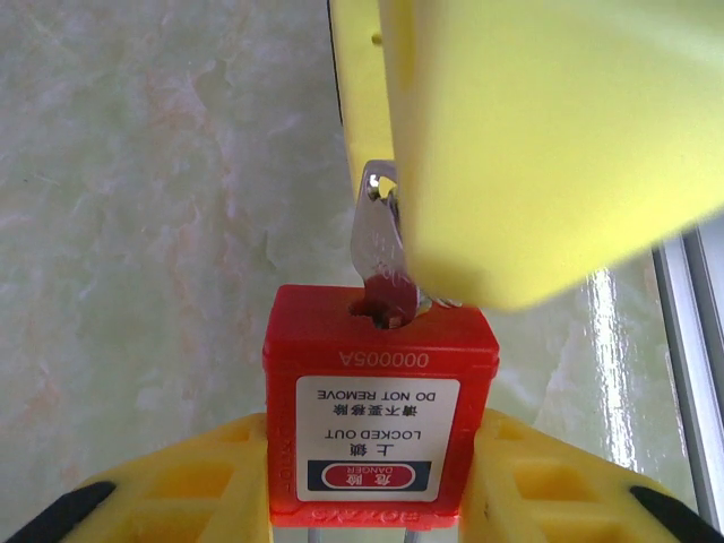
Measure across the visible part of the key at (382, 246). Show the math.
True size ≈ 2.9 cm
Opposite edges: (373, 161), (392, 327)
Size in pixels = √((392 - 373)² + (327 - 161)²) = 167 px
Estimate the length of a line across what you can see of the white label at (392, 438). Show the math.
True size ≈ 2.6 cm
Opposite edges: (296, 438), (448, 439)
Size in pixels = √((448 - 296)² + (439 - 438)²) = 152 px
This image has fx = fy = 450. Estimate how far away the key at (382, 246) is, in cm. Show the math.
Distance = focal length × true size / size in pixels = 450 × 2.9 / 167 = 7.8 cm
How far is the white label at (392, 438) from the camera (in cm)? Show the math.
Distance = focal length × true size / size in pixels = 450 × 2.6 / 152 = 7.7 cm
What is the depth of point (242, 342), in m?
0.26
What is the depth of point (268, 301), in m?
0.26
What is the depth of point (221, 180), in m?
0.30
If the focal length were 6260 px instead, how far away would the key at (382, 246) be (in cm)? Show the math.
Distance = focal length × true size / size in pixels = 6260 × 2.9 / 167 = 108.7 cm
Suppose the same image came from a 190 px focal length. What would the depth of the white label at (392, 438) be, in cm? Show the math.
Distance = focal length × true size / size in pixels = 190 × 2.6 / 152 = 3.2 cm
